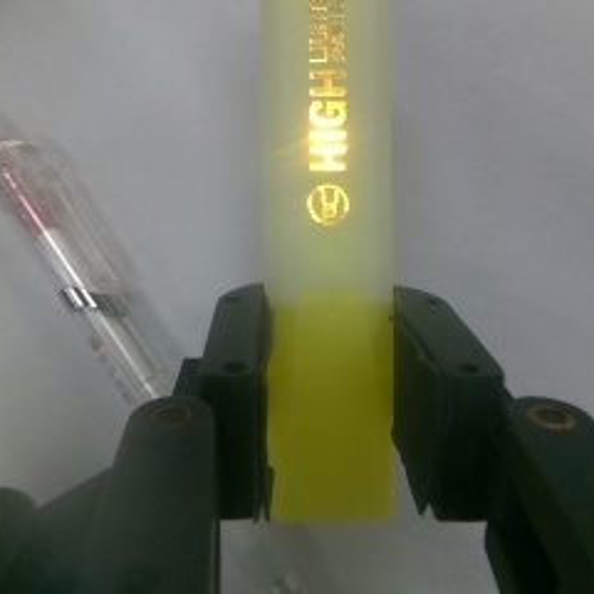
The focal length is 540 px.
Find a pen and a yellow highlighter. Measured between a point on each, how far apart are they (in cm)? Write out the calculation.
Pen: at (23, 179), depth ≈ 13.3 cm
Yellow highlighter: at (325, 35), depth ≈ 8.3 cm
Gap across the image ≈ 7.1 cm
Depth gap = 13.3 - 8.3 = 5.0 cm
Straight-line distance = √(gap across the image² + depth gap²) = √(7.1² + 5.0²) = 8.7 cm
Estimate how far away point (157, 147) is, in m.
0.141
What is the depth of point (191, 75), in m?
0.144
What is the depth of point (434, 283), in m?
0.135
